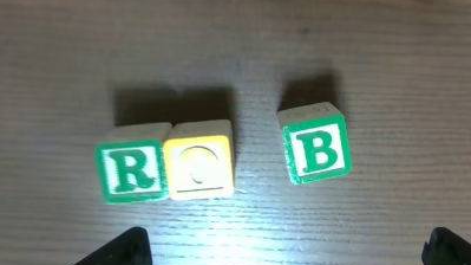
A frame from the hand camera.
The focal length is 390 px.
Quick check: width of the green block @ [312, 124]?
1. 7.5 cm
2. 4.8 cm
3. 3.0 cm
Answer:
3
